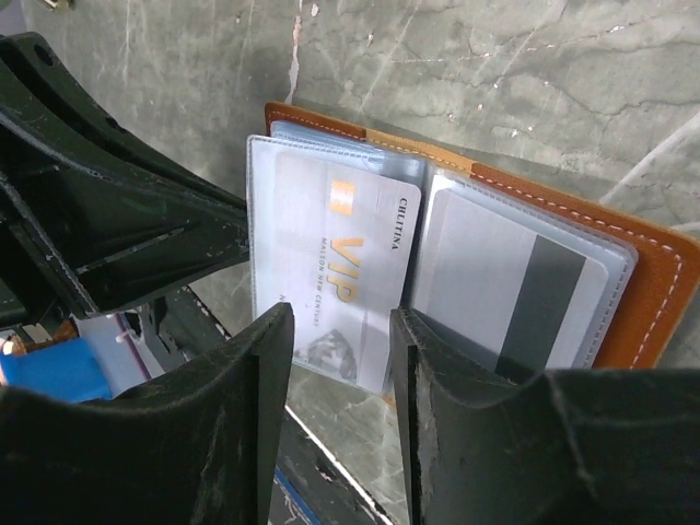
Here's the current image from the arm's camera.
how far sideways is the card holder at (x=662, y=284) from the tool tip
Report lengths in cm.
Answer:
7.0 centimeters right
